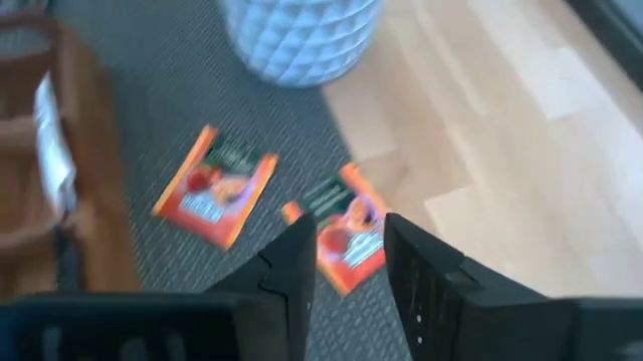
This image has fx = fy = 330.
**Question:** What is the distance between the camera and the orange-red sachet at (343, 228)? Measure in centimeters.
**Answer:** 23.9 cm

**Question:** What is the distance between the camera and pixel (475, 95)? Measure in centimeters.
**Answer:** 29.5 cm

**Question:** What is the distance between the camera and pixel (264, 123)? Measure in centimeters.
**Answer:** 27.3 cm

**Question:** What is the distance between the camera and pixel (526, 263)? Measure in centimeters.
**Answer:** 24.0 cm

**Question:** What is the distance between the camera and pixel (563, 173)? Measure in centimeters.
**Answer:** 27.0 cm

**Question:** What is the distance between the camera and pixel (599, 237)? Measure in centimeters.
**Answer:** 25.0 cm

